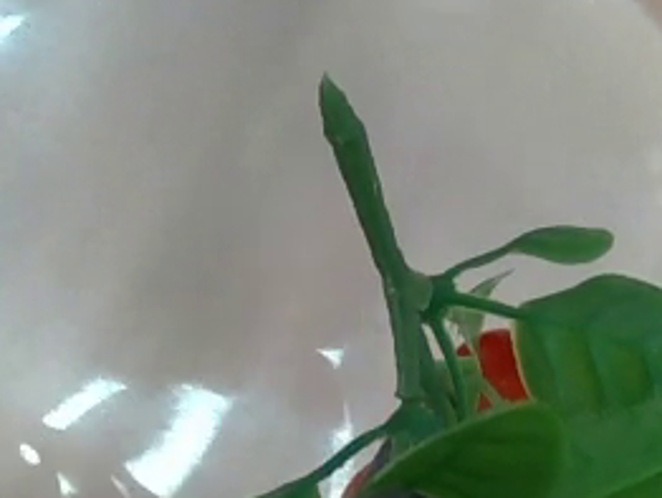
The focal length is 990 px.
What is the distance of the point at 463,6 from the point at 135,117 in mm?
74

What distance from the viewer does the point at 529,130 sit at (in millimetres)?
228

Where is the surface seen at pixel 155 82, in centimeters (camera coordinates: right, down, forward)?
(-3.4, -3.3, 20.5)

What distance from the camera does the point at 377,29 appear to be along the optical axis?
0.703ft

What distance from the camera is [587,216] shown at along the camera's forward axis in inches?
9.34

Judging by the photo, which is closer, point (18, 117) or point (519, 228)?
point (18, 117)

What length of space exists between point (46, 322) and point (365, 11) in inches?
3.63

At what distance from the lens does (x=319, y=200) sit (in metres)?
0.219

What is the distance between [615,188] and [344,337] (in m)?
0.076

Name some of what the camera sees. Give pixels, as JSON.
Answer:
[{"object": "leafy sprig", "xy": [610, 398]}]

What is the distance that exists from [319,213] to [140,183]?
0.125 ft

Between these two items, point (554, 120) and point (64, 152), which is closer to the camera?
point (64, 152)

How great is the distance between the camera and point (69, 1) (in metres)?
0.198

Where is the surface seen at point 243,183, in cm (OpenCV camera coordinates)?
(-1.8, -1.4, 21.4)

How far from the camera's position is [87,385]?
0.215 m

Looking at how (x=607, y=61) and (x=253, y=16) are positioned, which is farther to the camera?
(x=607, y=61)

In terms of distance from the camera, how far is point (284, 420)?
22.8 centimetres

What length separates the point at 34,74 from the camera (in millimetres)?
199
